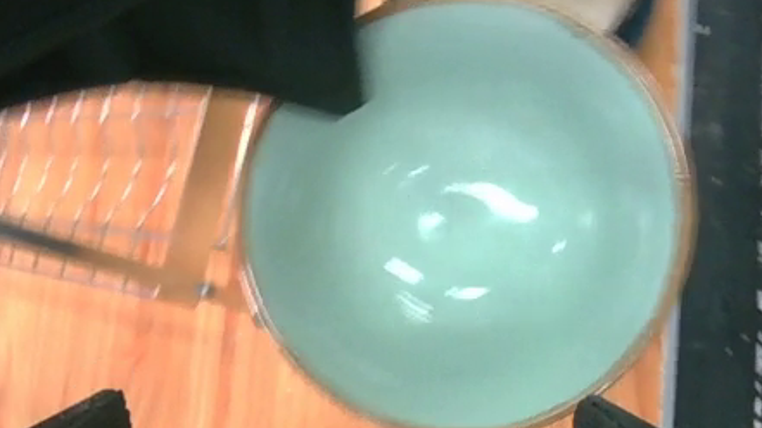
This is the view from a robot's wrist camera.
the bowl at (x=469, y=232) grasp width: 11.8 cm.
